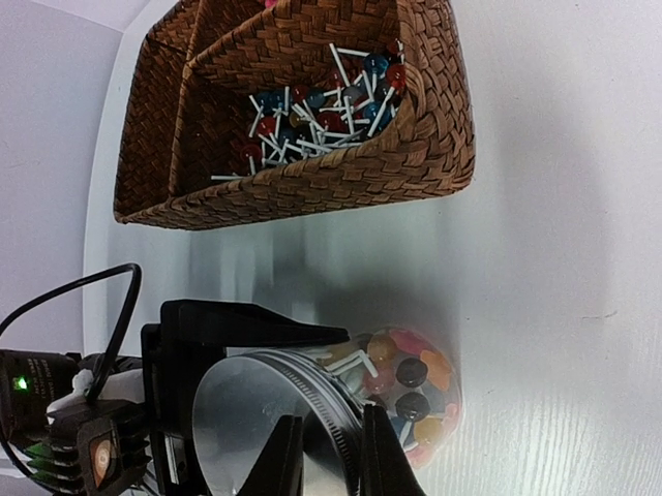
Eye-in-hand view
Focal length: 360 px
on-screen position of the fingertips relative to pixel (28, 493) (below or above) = Above.
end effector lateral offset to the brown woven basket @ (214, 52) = Left: 2.5 in.
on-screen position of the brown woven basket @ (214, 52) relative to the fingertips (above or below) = Above.
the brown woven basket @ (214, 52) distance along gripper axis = 6.4 in.
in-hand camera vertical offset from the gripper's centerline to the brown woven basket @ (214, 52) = Up: 4.4 in.
